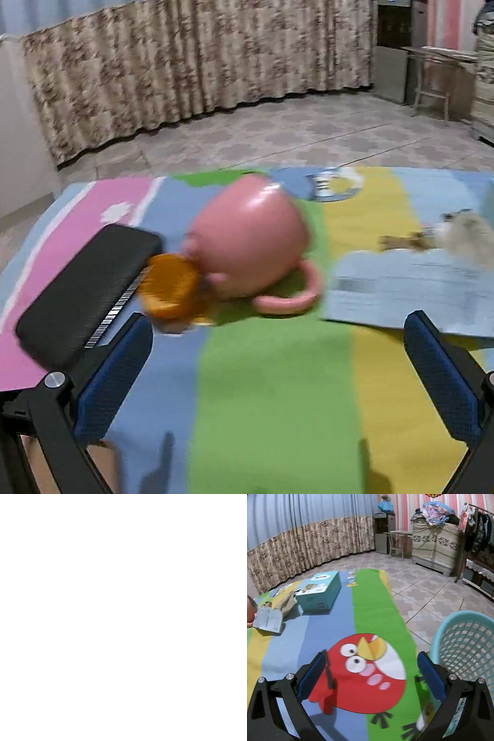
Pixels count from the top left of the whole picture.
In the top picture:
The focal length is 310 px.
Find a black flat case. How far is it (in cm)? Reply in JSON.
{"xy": [86, 291], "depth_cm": 21.1}
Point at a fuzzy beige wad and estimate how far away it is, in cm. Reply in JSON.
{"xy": [481, 241], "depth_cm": 22.1}
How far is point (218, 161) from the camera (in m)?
1.552
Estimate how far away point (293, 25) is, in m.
2.079
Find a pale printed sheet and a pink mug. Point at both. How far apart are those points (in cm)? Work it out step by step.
Pale printed sheet: pixel (416, 294), depth: about 18.4 cm
Pink mug: pixel (252, 241), depth: about 19.4 cm
Offset across the image: about 11.2 cm
Depth offset = 19.4 - 18.4 = 1.0 cm
Distance = sqrt(offset across the image^2 + depth offset^2) = sqrt(11.2^2 + 1.0^2) = 11.2 cm
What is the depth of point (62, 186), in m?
1.480
